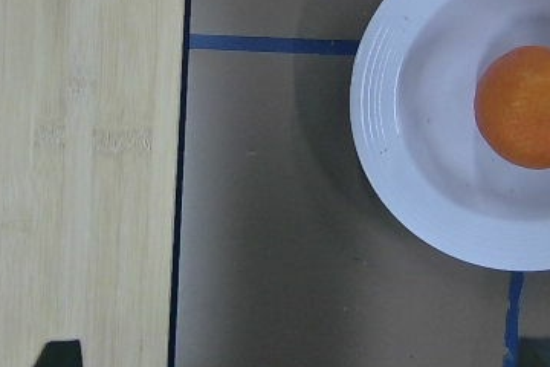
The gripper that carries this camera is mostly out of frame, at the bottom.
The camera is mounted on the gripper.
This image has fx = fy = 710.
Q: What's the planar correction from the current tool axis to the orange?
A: 0.164 metres to the right, 0.030 metres up
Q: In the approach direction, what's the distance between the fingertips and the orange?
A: 0.269 metres
